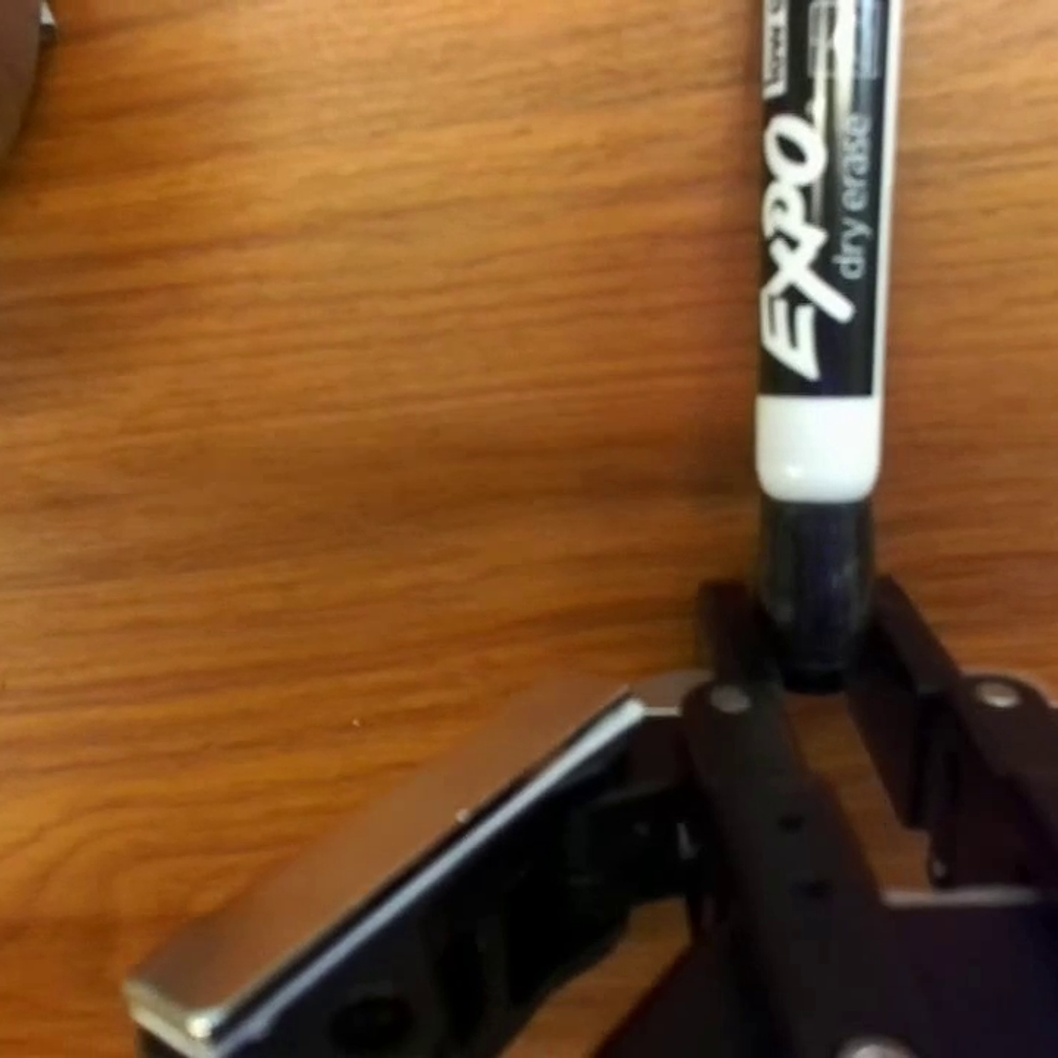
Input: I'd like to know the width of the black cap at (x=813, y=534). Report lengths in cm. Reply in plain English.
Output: The span of the black cap at (x=813, y=534) from edge to edge is 1.6cm.
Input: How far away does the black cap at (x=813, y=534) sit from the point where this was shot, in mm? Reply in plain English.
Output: Measured from the camera, the black cap at (x=813, y=534) is 147mm away.
